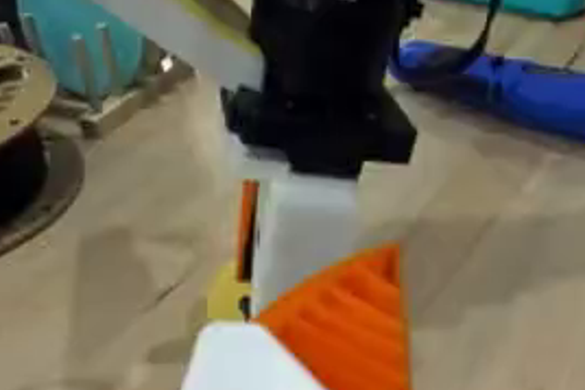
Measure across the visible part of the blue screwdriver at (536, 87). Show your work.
True size ≈ 4.5 cm
Edges: (526, 127), (542, 66)
Size in the image = √((542 - 526)² + (127 - 66)²) = 63 px
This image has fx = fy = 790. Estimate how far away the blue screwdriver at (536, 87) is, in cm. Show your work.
Distance from the camera = focal length × true size / size in the image = 790 × 4.5 / 63 = 56.4 cm
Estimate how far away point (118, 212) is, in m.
0.51
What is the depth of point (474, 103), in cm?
60.4
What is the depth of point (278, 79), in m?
0.28
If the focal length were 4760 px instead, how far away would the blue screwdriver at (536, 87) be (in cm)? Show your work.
Distance from the camera = focal length × true size / size in the image = 4760 × 4.5 / 63 = 340.0 cm
